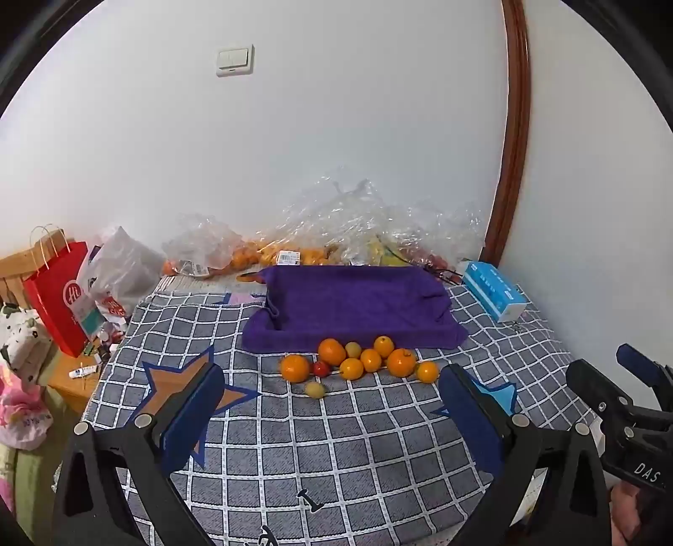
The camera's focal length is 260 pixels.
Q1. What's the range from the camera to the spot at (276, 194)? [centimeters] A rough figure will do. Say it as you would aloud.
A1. sixty centimetres

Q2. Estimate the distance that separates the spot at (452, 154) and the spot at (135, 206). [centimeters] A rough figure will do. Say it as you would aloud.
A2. eighty-nine centimetres

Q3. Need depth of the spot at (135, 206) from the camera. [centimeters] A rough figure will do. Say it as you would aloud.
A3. fifty-three centimetres

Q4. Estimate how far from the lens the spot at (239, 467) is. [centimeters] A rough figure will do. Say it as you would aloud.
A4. twenty-three centimetres

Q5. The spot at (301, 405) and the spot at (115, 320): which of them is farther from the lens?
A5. the spot at (115, 320)

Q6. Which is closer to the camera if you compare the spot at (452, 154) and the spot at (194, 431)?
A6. the spot at (194, 431)

